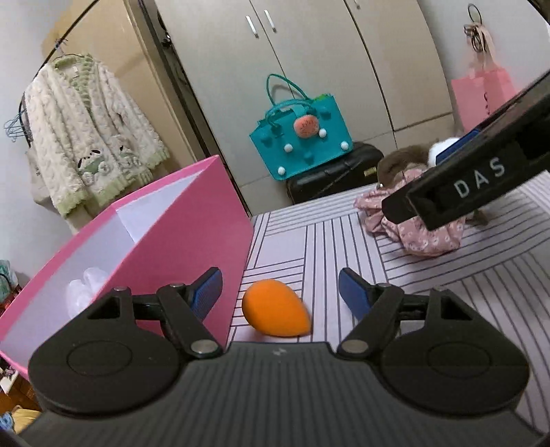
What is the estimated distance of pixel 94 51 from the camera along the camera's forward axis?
860mm

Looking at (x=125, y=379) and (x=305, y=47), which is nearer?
(x=125, y=379)

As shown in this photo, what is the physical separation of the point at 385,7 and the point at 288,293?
113.7 cm

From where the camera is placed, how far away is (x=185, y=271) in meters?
0.17

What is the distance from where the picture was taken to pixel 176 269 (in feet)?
0.52

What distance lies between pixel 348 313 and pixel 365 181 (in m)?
0.72

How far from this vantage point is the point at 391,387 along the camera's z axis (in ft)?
0.14

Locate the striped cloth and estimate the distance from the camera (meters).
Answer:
(309,241), 0.271 meters

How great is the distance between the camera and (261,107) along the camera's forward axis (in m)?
0.93

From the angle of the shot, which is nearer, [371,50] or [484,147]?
[484,147]

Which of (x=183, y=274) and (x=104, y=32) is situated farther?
(x=104, y=32)

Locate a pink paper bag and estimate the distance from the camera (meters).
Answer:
(481, 93), 0.587 meters

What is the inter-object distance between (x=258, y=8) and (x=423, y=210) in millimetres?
1031

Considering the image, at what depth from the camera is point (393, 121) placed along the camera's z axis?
3.110ft

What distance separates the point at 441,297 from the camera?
8.1 cm

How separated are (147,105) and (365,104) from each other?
958 mm

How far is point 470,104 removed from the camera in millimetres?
664

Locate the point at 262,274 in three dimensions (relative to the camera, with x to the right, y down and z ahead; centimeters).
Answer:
(-1.5, 6.2, 25.0)

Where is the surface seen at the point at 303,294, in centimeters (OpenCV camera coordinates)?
(2.1, 6.9, 20.5)
